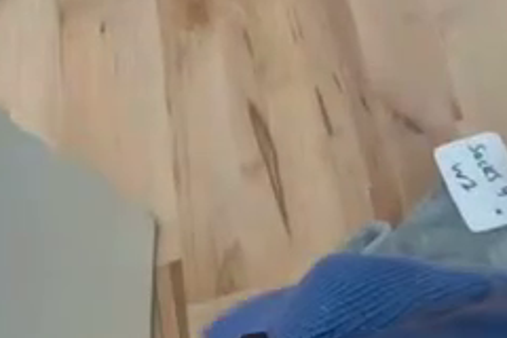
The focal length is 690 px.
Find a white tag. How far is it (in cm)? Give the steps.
Location: (478, 167)
Edges: (463, 140), (505, 225)
Apparent size = sqrt((505 - 463)^2 + (225 - 140)^2) = 95 px
Actual size: about 4.9 cm
Distance = focal length * actual size / apparent size = 690 * 4.9 / 95 = 35.6 cm
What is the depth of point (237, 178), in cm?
42.4
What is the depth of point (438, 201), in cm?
34.7
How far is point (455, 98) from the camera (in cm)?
37.6
